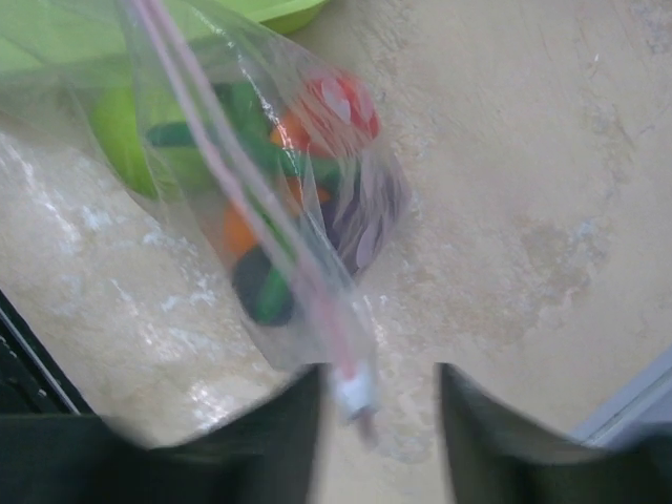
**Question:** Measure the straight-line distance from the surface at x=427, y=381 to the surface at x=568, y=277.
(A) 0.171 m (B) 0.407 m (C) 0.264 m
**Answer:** A

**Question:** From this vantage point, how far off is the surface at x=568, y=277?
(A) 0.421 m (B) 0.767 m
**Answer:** A

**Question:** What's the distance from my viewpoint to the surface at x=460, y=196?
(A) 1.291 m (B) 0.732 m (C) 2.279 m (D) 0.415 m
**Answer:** D

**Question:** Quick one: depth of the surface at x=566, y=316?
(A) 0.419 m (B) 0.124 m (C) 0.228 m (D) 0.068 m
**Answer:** A

